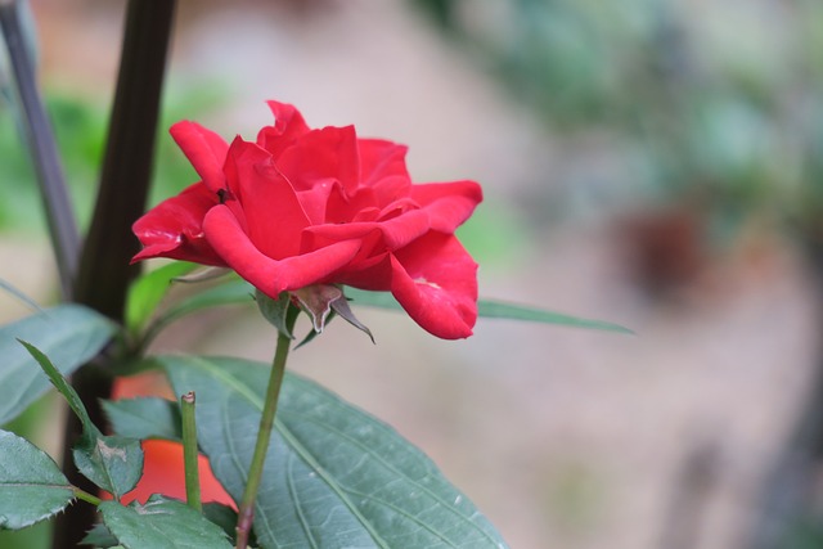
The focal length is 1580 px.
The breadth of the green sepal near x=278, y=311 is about 0.7 centimetres.
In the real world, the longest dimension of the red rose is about 7.1 centimetres.
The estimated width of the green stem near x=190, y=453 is 0.3 centimetres.
